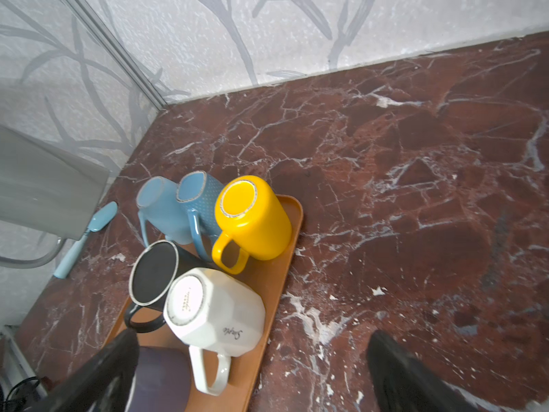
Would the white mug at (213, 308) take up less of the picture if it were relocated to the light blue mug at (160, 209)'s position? yes
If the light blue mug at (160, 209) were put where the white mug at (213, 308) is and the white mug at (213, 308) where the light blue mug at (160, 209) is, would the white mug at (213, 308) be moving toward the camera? no
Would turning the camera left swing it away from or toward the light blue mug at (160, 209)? toward
